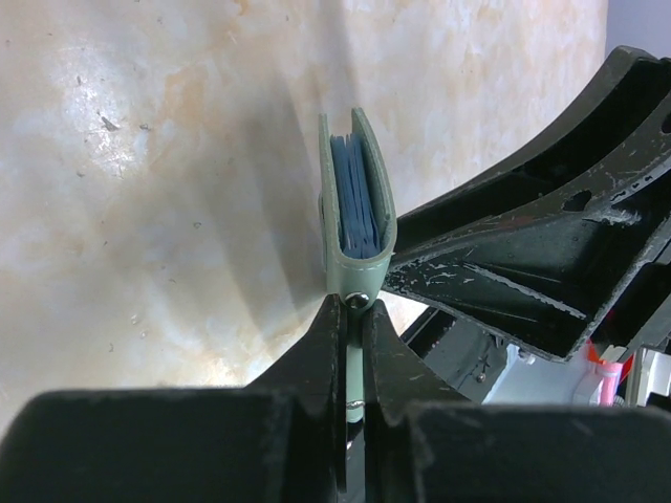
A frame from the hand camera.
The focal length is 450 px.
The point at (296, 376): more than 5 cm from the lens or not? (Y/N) Y
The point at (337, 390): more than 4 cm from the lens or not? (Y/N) Y
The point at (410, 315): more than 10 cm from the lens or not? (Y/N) Y
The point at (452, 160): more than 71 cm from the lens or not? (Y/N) N
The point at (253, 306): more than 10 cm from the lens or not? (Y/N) Y
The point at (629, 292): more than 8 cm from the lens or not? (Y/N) Y
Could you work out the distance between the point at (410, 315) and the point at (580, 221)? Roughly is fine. Estimated: 17 cm.
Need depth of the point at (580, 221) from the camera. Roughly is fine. Looks like 15 cm.
